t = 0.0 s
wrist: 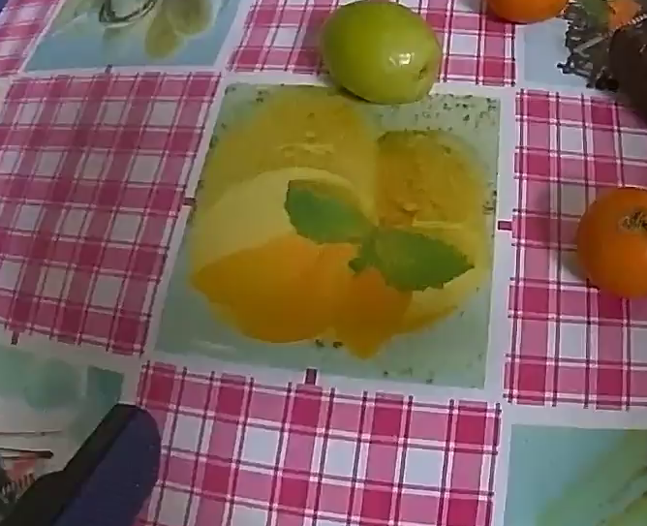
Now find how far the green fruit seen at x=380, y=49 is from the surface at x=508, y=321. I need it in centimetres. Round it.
10 cm.

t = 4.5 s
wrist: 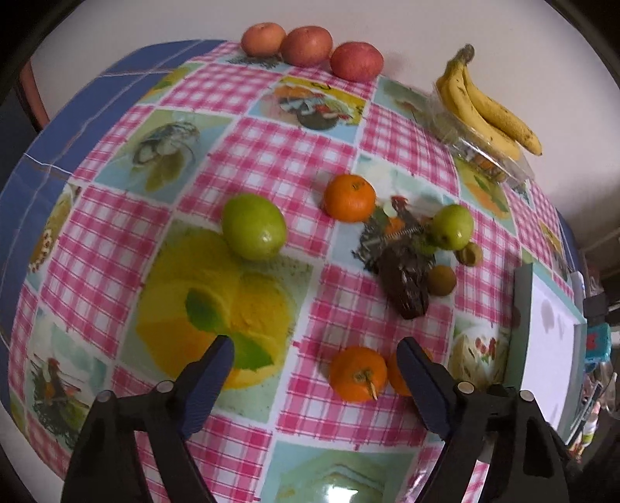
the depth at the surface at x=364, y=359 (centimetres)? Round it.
13 cm.

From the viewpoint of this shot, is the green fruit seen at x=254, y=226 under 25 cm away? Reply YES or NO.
YES.

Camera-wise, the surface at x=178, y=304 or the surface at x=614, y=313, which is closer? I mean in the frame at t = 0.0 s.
The surface at x=614, y=313.

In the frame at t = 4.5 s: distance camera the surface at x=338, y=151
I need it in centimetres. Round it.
20 cm.

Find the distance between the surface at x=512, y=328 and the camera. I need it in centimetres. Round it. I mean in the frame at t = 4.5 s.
18 cm.

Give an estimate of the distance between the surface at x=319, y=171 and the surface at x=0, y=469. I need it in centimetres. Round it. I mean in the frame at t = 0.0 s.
17 cm.

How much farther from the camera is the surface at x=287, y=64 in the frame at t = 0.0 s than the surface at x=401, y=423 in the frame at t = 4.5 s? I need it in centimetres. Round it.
9 cm.

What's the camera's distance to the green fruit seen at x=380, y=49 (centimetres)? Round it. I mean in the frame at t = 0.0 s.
20 cm.

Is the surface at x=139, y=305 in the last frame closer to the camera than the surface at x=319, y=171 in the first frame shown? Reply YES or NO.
YES.

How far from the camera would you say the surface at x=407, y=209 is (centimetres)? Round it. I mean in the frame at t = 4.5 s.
20 cm.

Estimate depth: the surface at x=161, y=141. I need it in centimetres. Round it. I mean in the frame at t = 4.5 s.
17 cm.

